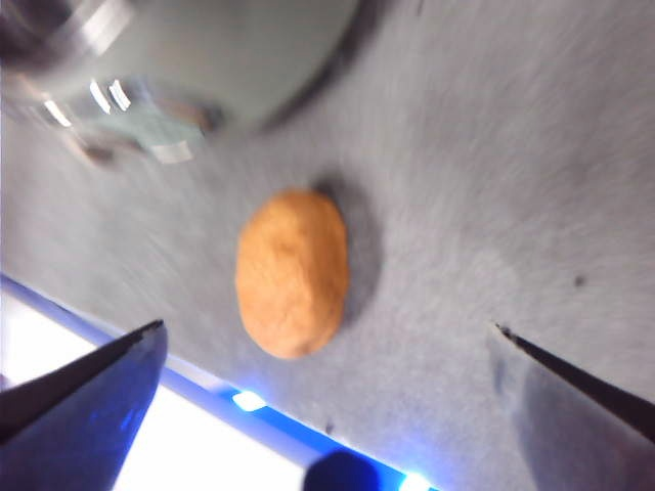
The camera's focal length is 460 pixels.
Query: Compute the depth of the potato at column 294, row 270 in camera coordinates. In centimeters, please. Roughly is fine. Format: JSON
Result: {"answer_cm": 24}
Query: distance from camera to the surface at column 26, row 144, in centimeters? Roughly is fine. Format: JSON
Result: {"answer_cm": 44}
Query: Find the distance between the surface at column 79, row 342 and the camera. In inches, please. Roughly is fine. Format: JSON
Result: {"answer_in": 16}
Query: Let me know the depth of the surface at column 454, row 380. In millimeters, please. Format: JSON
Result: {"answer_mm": 250}
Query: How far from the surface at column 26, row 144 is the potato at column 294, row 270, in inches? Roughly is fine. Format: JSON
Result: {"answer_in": 14}
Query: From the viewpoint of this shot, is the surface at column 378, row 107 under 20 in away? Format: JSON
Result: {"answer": true}
